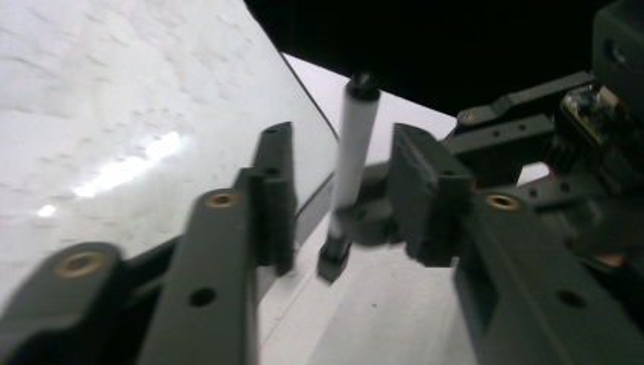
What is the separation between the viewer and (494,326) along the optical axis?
6.4cm

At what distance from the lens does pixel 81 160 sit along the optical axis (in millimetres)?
158

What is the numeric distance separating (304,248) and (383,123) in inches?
8.27

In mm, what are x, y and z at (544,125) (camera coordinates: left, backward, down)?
(-94, -137, -24)

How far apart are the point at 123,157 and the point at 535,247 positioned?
0.18 metres

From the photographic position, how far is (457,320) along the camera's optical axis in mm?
228

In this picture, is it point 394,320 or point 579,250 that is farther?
point 394,320

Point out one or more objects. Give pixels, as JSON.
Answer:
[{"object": "marker", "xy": [353, 145]}]

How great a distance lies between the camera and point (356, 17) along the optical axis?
97.0 cm

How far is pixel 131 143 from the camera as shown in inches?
6.90

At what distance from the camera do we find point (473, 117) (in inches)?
6.14

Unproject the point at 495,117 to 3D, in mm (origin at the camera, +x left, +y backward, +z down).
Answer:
(-82, -152, -30)

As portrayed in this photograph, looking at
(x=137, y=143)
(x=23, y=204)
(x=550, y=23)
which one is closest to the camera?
(x=23, y=204)

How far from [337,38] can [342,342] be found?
986mm

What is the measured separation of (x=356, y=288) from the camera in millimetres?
235

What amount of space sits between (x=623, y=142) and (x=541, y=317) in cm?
10.2

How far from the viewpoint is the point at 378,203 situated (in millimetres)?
132
